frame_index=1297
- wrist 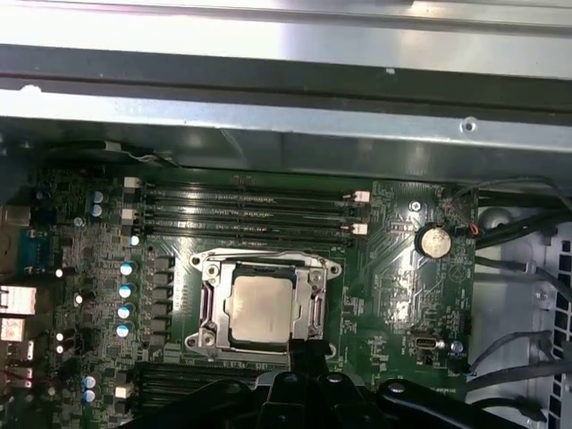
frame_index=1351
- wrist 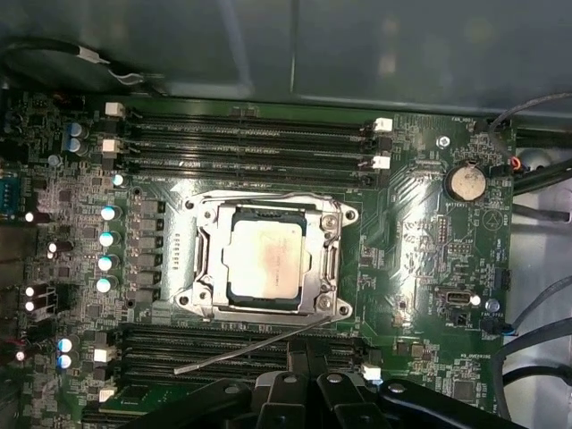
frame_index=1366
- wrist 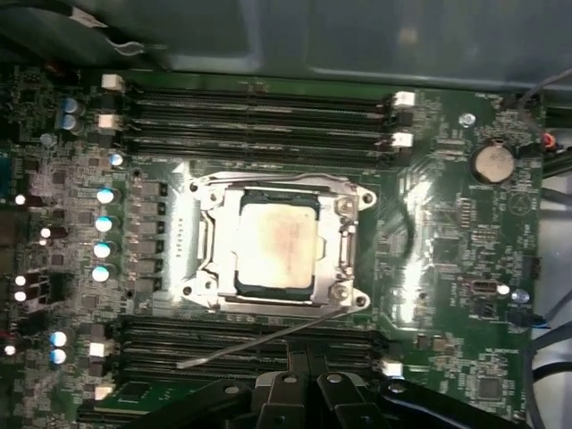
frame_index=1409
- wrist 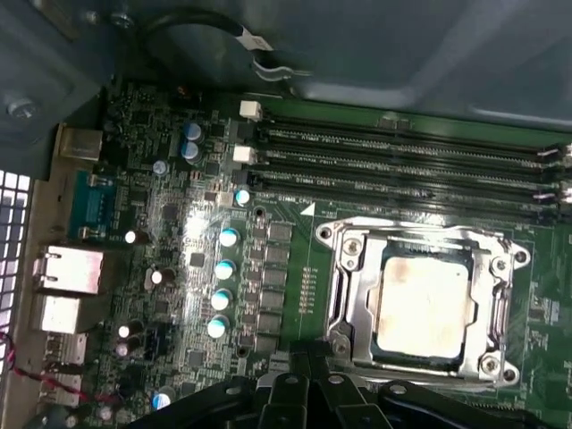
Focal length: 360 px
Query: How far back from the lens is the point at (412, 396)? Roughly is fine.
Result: 10 cm
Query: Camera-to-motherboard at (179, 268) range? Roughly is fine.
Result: 17 cm
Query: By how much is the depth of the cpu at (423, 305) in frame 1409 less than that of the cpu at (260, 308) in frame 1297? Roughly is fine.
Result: 7 cm
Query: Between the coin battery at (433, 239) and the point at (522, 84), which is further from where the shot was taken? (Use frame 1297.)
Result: The coin battery at (433, 239)
